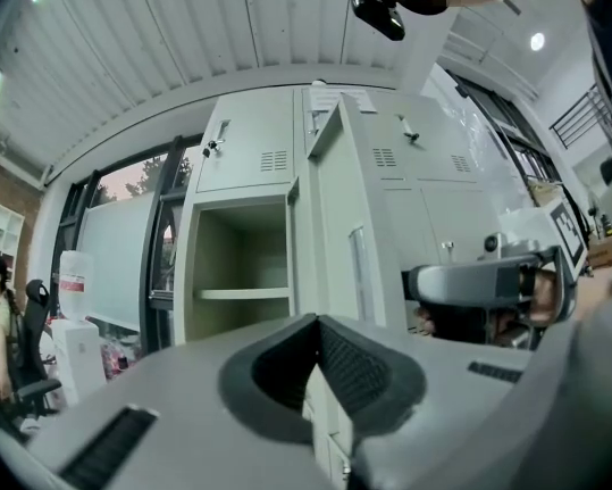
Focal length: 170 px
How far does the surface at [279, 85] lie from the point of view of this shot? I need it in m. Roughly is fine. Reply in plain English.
The depth is 1.08 m.

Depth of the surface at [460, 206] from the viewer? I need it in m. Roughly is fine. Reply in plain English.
I'd estimate 0.36 m.

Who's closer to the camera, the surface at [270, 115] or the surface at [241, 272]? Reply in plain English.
The surface at [270, 115] is the nearer one.

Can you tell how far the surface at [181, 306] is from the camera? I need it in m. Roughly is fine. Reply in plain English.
I'd estimate 0.33 m.

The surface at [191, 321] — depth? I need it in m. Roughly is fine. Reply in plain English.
Looks like 0.35 m.

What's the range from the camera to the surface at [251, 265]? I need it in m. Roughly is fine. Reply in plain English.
0.74 m from the camera.

